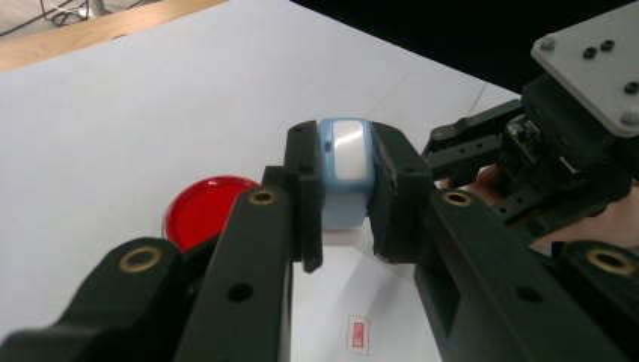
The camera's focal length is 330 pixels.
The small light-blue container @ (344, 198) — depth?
10.1 cm

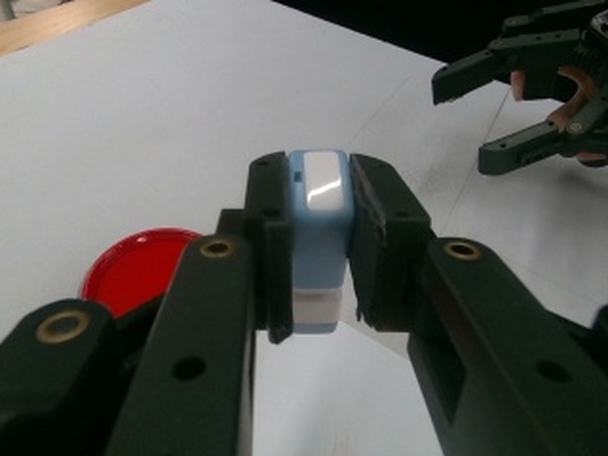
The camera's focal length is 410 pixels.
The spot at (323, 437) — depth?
17.9 cm

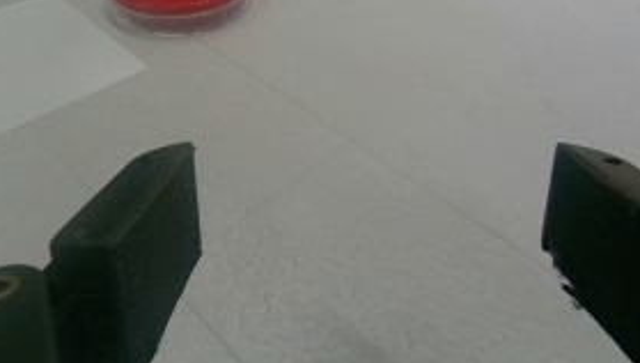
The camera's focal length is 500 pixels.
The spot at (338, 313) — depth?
15.6 cm

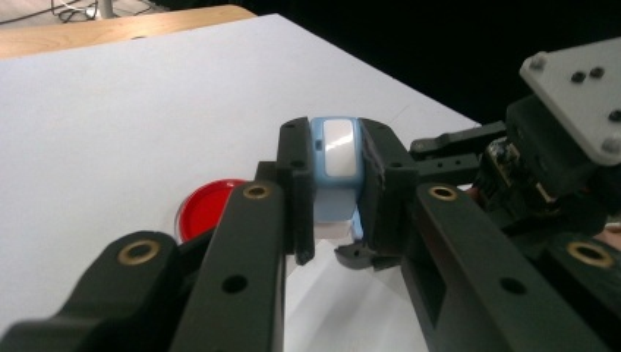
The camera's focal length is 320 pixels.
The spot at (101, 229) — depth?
20.2 cm

